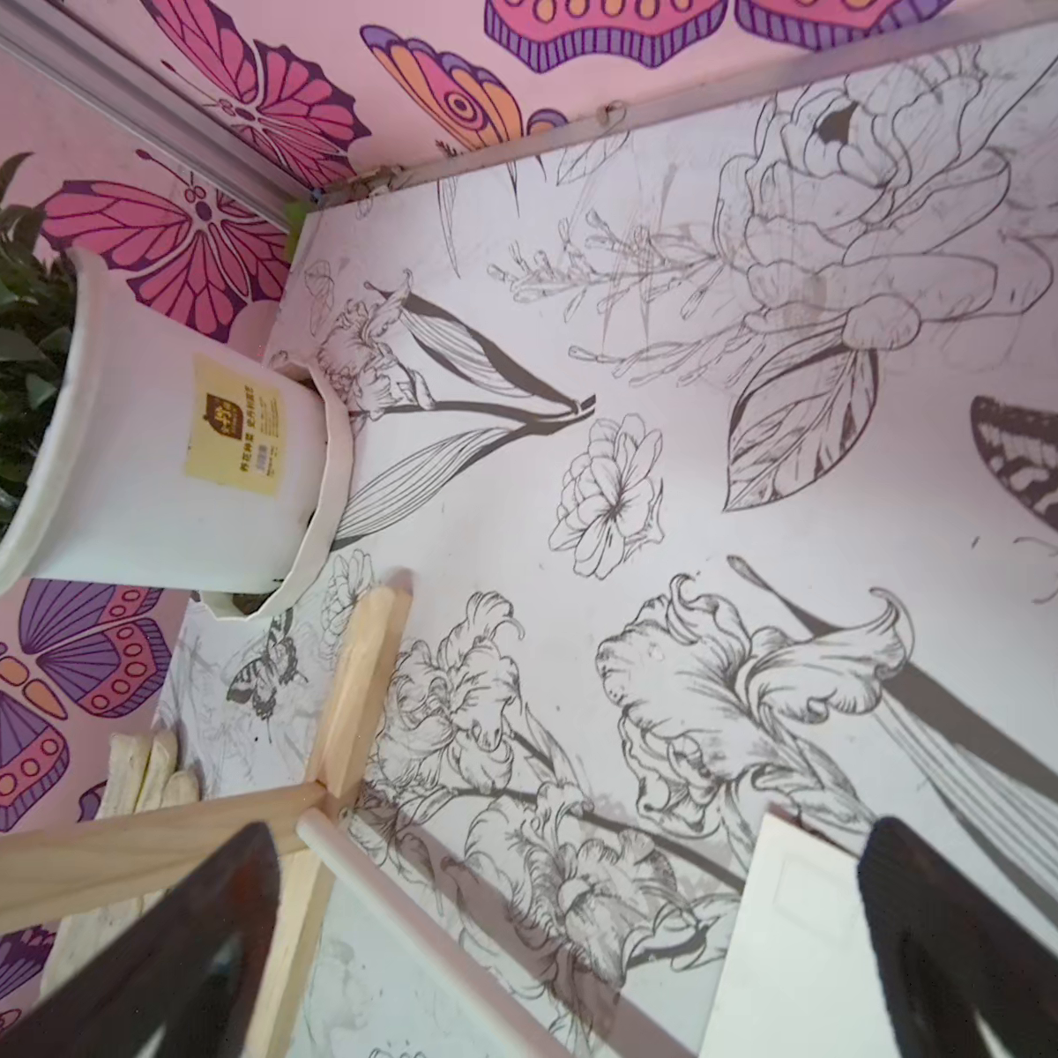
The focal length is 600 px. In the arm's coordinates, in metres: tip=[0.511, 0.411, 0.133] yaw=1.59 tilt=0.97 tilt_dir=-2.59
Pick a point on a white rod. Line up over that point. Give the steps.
White rod: at (509, 1023)
Where the gripper would land: (797, 798)
Error right in the picture ≈ -0.097 m
Error up in the picture ≈ -0.069 m
Picture right, in the arm's axes = (cos(yaw), sin(yaw)) = (cos(1.59), sin(1.59)) = (-0.019, 1.000)
Picture up, in the arm's axes = (-sin(yaw), cos(yaw)) = (-1.000, -0.019)
Move = error right × picture right + error up × picture up = -0.097 × (-0.019, 1.000) + (-0.069) × (-1.000, -0.019) = (0.071, -0.096) m
Target = tip + move = (0.511, 0.411) + (0.071, -0.096) = (0.582, 0.315) m
Length of the move = √(0.071² + (-0.096)²) = 0.119 m
Already lined up (within 0.02 m)? 0.119 ≥ 0.02, so no
